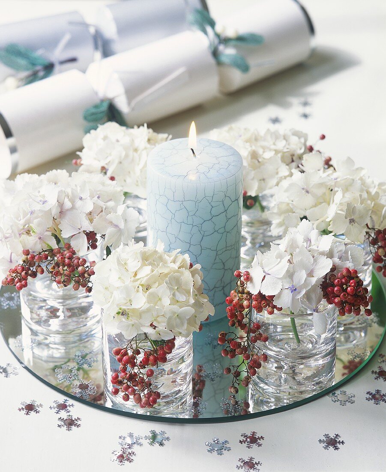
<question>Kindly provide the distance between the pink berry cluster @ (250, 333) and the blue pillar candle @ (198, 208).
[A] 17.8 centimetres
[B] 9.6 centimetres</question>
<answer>[B]</answer>
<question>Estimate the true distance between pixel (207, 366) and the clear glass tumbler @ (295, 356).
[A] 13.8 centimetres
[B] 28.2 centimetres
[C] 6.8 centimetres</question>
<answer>[C]</answer>
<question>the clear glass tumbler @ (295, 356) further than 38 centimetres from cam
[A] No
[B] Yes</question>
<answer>[B]</answer>
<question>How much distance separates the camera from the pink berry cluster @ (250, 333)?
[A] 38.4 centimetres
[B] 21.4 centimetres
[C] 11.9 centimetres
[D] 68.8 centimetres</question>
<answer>[D]</answer>
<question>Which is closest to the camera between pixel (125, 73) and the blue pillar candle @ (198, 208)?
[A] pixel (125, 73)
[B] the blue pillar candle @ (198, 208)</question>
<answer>[B]</answer>
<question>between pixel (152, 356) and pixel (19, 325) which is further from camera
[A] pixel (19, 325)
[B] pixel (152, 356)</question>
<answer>[A]</answer>
